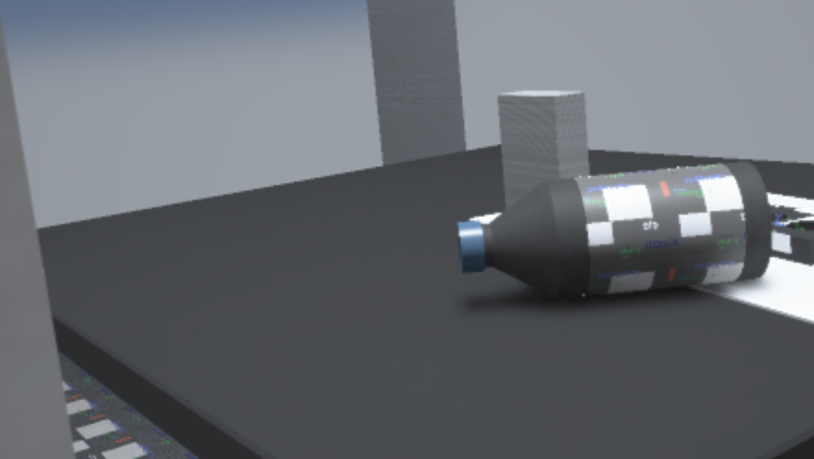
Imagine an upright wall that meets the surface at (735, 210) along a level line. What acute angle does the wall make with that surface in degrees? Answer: 24
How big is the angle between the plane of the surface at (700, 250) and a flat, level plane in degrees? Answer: 78
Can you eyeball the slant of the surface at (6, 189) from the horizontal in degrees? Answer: 90
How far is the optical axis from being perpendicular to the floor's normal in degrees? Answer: 11
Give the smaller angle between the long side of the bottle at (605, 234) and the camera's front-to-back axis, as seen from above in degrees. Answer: 90
